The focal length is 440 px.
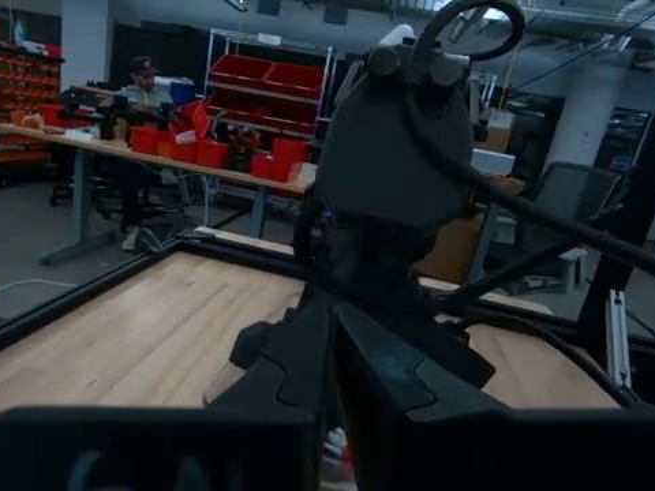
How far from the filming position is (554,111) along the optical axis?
4.829m

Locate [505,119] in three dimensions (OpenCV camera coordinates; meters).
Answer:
(0.984, -0.700, 2.525)

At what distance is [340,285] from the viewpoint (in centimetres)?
23.9

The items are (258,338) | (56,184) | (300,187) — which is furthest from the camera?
(56,184)

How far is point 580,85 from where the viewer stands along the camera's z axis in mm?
4742

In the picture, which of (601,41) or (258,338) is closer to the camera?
(258,338)

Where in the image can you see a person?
(141,85)

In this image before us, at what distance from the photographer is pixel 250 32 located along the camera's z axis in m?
4.781

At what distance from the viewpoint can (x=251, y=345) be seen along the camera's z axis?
0.589ft

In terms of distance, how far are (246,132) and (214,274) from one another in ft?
5.755

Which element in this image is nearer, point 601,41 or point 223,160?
point 223,160

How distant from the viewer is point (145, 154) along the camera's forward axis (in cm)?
228.0

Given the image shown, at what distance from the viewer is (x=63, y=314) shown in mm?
518

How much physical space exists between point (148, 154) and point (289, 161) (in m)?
0.758

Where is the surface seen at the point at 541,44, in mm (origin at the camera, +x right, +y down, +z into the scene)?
(2213, -2093, 4748)

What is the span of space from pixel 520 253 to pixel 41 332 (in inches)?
110.75

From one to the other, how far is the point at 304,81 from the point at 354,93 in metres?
4.207

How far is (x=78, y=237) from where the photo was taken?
9.394ft
